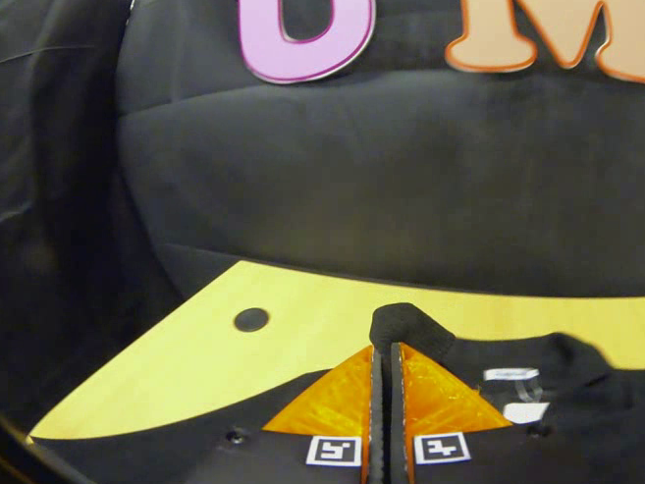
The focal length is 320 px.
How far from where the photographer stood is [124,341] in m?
0.790

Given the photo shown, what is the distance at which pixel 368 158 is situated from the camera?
47.6 cm

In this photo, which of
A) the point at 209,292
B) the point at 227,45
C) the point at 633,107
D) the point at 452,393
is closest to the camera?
the point at 452,393

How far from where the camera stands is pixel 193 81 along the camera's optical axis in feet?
1.707

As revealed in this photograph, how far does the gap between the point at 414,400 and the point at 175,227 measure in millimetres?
773

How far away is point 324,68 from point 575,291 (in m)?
0.591

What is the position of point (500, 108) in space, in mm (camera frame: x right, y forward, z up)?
(237, 361, 211)

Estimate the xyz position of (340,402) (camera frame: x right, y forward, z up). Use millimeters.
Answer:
(3, 88, -56)

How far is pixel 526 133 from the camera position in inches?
14.26

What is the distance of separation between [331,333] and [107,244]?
0.681 metres

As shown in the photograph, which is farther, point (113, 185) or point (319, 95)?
point (113, 185)

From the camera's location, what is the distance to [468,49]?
0.321m

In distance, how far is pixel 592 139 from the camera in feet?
1.048

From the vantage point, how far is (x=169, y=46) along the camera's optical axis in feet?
1.583

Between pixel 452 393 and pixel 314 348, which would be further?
pixel 314 348

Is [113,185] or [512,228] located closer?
[512,228]

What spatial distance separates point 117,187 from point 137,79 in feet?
1.105

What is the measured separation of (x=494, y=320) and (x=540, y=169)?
259 millimetres

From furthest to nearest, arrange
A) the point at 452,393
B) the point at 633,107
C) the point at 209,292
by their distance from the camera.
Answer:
the point at 209,292
the point at 633,107
the point at 452,393

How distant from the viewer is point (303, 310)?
50.9cm

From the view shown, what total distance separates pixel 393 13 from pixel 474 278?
1.642 feet

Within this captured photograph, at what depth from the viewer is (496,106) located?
0.363m

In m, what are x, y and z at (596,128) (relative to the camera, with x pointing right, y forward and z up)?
(0.377, 0.308, 0.186)
